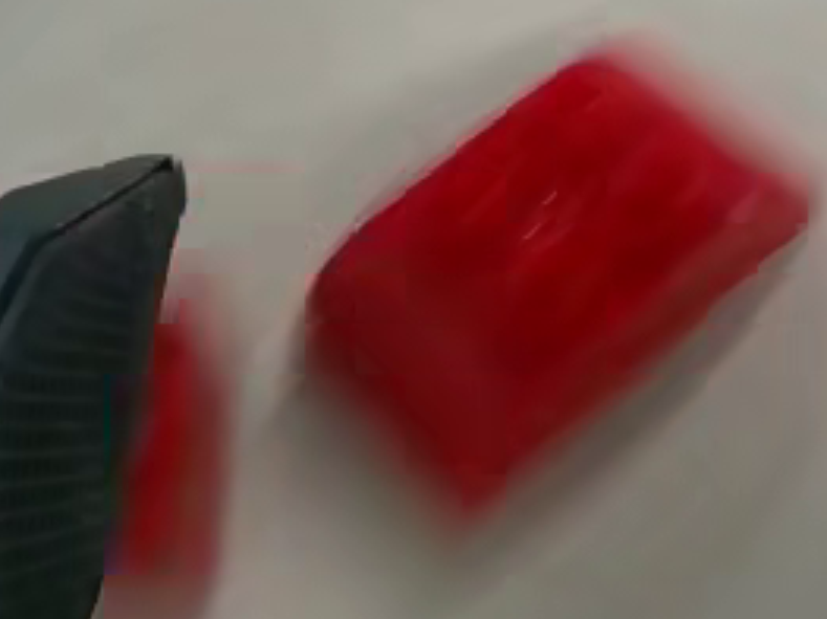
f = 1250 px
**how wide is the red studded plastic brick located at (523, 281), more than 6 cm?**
no

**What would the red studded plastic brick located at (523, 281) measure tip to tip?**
around 5.3 cm

